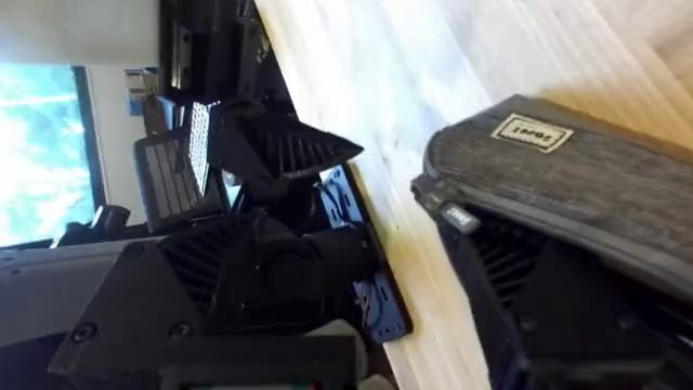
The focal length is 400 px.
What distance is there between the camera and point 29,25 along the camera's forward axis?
0.189m

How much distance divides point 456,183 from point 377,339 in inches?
11.38

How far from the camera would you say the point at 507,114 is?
0.238m

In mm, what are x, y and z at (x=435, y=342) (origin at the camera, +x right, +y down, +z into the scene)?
(80, 145, 374)

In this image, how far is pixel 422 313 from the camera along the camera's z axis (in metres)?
0.383

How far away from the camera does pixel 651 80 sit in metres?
0.202

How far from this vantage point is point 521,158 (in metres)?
0.198

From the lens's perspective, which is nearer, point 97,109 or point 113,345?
point 113,345

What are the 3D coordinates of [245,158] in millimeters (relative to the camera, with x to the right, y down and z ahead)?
(-68, -20, 257)

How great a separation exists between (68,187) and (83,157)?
0.718 ft

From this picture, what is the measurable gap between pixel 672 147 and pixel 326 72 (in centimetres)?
35.9

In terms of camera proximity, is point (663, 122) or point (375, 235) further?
point (375, 235)

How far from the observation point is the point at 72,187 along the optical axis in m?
2.596

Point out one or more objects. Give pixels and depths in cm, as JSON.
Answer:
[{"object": "bag", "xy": [586, 178], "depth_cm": 17.3}]

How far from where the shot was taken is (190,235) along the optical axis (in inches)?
5.85

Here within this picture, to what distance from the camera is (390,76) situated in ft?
1.232

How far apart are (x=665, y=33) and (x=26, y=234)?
3235 millimetres

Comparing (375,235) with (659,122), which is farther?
(375,235)
